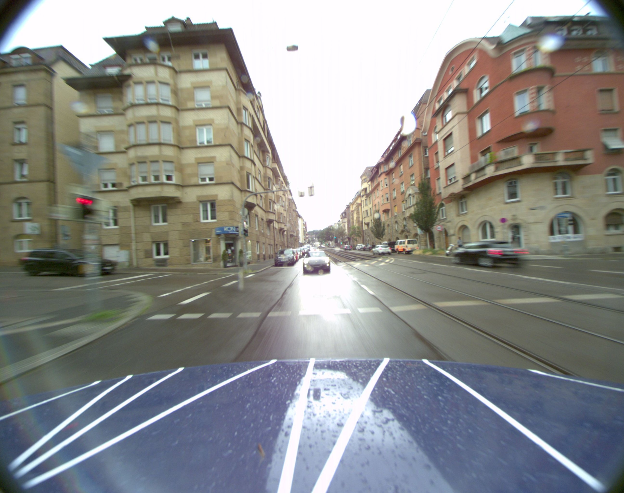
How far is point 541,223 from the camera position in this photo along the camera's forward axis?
1785 cm

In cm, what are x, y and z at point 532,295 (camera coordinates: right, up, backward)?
(612, -129, -612)

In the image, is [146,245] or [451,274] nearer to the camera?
[451,274]

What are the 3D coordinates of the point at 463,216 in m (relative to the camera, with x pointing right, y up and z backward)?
(16.47, 3.59, -24.01)

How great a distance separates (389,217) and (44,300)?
4975 cm

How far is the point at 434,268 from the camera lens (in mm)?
13187

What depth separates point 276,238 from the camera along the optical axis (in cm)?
3670

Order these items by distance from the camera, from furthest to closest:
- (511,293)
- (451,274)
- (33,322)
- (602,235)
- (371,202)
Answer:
(371,202), (602,235), (451,274), (511,293), (33,322)

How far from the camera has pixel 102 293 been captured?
9016 mm

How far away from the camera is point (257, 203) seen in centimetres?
2607

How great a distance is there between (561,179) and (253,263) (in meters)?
30.1

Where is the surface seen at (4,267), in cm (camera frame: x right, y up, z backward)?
(-2601, -155, -1845)

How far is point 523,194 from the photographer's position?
1810 centimetres

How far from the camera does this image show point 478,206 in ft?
71.5

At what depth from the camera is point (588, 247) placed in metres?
17.8

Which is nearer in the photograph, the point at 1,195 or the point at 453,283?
the point at 453,283

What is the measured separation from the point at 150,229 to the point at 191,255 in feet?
13.5

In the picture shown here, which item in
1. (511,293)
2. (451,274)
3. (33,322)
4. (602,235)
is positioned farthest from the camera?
(602,235)

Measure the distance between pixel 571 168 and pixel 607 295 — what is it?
62.0 feet

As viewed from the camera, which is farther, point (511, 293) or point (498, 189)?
point (498, 189)

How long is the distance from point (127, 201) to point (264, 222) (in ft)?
46.7

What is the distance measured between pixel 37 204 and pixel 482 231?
40378 millimetres

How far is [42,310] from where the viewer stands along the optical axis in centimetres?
605
